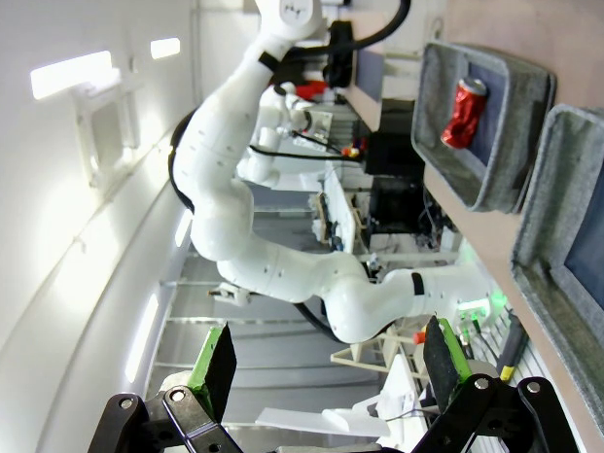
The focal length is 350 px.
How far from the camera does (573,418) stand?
1.000 feet

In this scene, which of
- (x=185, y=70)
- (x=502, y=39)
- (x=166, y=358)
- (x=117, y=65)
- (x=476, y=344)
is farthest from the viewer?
(x=185, y=70)

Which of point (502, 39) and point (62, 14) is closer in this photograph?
point (502, 39)

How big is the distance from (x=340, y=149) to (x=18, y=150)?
1878 mm

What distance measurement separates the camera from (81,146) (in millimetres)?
2122

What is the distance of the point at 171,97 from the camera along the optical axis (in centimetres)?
405.2

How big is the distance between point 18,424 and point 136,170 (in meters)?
2.47

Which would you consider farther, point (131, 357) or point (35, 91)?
point (131, 357)

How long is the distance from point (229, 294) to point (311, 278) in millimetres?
1501

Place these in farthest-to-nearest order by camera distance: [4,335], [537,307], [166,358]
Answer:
[166,358] > [4,335] > [537,307]

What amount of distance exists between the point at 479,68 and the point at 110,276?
2.82 meters

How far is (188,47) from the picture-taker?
15.200 ft

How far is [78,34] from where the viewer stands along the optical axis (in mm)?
1906

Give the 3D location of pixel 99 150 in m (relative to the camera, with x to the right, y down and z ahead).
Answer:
(-1.533, -0.591, 2.388)

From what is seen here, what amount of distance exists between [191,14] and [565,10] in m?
5.65

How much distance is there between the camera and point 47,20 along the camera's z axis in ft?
4.98

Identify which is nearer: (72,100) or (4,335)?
(4,335)

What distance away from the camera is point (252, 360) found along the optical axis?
10.843 ft

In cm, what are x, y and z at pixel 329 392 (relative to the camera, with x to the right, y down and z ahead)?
(25.3, 152.1, 305.4)

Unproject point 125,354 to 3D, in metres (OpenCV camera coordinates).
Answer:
(-1.516, 1.092, 2.695)

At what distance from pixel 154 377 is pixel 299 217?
3.25 metres

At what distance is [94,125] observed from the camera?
7.529 ft

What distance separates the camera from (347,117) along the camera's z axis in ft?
6.87
